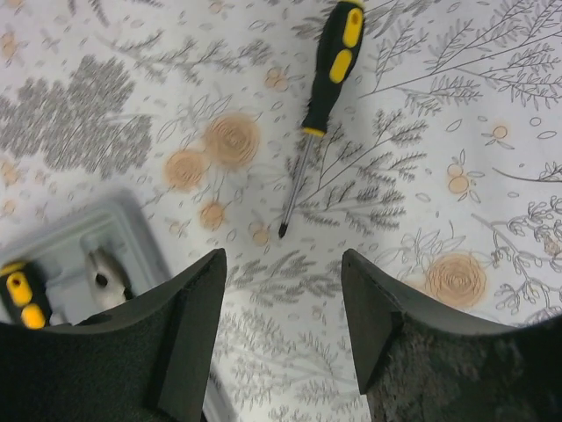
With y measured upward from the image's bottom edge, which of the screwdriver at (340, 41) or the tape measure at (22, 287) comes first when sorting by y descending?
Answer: The screwdriver.
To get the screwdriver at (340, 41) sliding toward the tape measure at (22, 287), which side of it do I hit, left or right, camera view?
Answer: Right.
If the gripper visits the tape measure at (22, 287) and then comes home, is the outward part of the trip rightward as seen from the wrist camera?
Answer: No.
